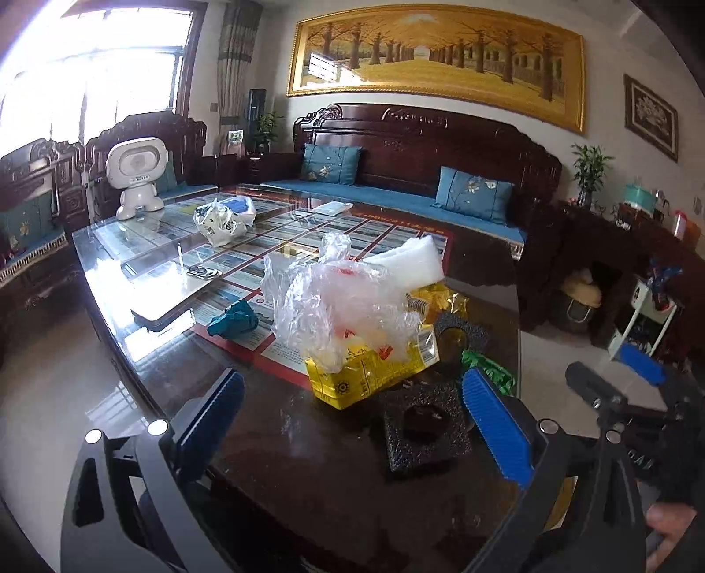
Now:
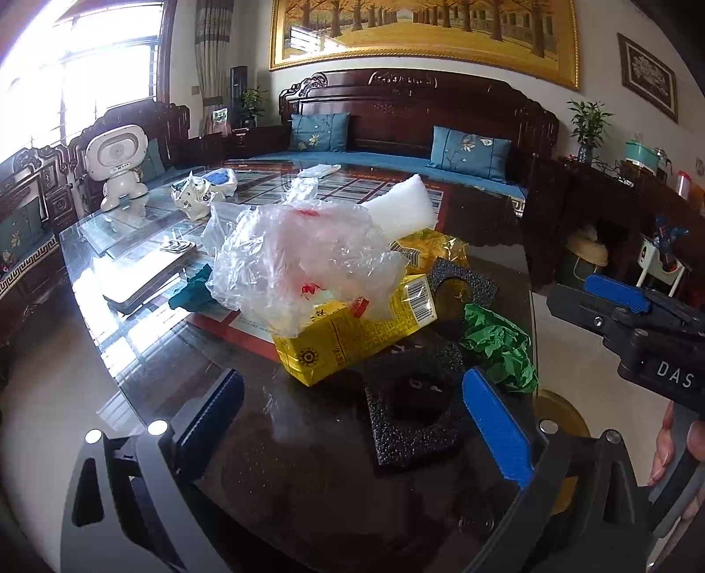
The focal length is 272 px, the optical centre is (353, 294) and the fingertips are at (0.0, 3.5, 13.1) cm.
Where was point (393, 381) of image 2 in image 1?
[406, 409]
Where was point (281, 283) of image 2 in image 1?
[331, 331]
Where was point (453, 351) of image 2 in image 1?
[451, 388]
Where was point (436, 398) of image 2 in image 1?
[436, 424]
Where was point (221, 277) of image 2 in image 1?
[283, 322]
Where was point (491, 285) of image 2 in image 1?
[485, 334]
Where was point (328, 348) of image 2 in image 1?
[357, 381]
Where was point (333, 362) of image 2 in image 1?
[360, 392]
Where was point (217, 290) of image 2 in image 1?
[281, 333]
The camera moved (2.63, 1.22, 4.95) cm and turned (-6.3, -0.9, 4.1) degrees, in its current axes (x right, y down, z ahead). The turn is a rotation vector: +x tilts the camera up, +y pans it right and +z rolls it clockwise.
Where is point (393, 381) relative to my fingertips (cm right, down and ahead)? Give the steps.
Match in image 1: (406, 409)
Lens distortion: too large to triangulate
Depth ~ 16.2 cm
Right of the camera ~ 2.5 cm
Down from the camera ~ 5.4 cm
From the fingertips = (right, down, depth) - fingertips = (2.5, 5.4, 16.2) - (0.0, 3.5, 13.1) = (2.5, 1.9, 3.1) cm
Would closing now pinch that exact spot? no
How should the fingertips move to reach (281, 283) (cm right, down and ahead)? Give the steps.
Match in image 1: (331, 331)
Lens distortion: small
With the camera's turn undone = (331, 331) rotated by (6.3, 0.9, -4.1) degrees = (337, 302)
Disparity in x = 337 - 281 = 56 px
Pixels from centre = 337 - 353 = -16 px
Depth = (focal length * move right - pixels from centre * move ahead) / disparity = (272 * 2.63 - (-16) * 4.95) / 56 = (715.36 - (-79.2)) / 56 = 794.56 / 56 = 14.2 cm
Right of the camera = (x - centre x) * depth / focal length = (281 - 353) * 14.2 / 272 = -3.8 cm
Down from the camera = (y - centre y) * depth / focal length = (283 - 294) * 14.2 / 272 = -0.6 cm
From the fingertips = (right, down, depth) - fingertips = (-3.8, -0.6, 14.2) - (0.0, 3.5, 13.1) = (-3.8, -4.1, 1.1) cm
Would closing now pinch that exact spot? no
